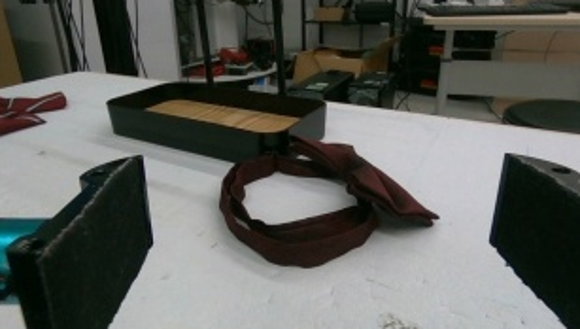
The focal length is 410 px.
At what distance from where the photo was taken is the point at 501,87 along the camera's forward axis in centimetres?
174.6

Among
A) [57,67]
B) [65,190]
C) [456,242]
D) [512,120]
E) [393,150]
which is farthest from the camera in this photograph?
[57,67]

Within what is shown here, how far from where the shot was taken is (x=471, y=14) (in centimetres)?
133.6

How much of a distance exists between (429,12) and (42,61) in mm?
1873

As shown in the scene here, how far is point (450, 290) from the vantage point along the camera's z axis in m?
0.19

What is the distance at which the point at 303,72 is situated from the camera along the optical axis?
282.7cm

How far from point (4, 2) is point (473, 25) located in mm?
2188

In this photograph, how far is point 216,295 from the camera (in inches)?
7.49

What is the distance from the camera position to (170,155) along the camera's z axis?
0.34 m

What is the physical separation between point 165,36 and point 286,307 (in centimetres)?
257.9

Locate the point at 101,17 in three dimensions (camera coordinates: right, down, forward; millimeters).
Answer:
(-641, -497, 1362)

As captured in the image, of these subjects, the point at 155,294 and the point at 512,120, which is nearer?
the point at 155,294

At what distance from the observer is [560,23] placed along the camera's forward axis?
1203 millimetres

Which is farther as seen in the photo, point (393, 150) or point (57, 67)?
point (57, 67)

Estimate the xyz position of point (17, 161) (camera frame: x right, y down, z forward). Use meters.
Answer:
(-0.229, -0.002, 0.336)

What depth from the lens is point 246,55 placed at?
2884 mm

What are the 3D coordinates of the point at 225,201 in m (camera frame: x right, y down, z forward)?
(-0.038, 0.022, 0.241)

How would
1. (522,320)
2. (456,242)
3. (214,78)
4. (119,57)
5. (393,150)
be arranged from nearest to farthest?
1. (522,320)
2. (456,242)
3. (393,150)
4. (119,57)
5. (214,78)

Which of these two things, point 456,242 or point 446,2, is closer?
point 456,242

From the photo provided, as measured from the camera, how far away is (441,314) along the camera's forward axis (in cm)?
17.8

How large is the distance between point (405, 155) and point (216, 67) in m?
2.65

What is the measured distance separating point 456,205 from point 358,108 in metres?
0.21

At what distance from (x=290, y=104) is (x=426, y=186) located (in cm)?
16.0
